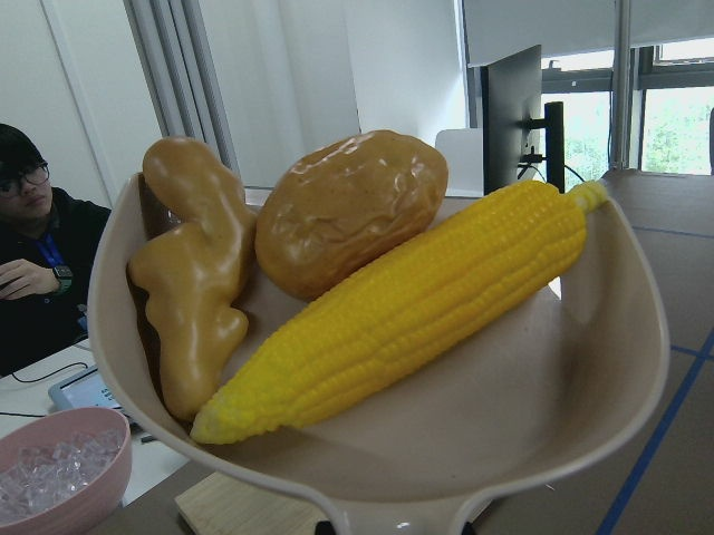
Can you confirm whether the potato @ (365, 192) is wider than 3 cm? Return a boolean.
true

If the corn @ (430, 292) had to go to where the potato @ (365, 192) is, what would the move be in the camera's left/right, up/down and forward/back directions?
2.1 cm to the left / 3.5 cm up / 1.2 cm forward

